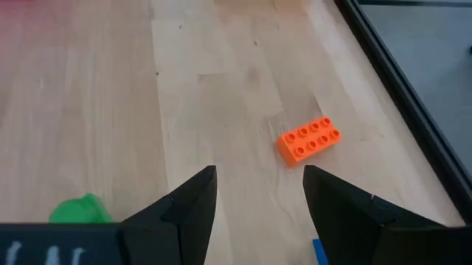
**Horizontally in the photo, is the path from the orange block at (300, 143) to the green block at (82, 210) to the right or to the left?**
left

**On screen, relative to the orange block at (300, 143), is the green block at (82, 210) up or down?**
down

**Is the orange block at (300, 143) too wide for the fingers, given they open to 0.06 m? (yes/no)**
no

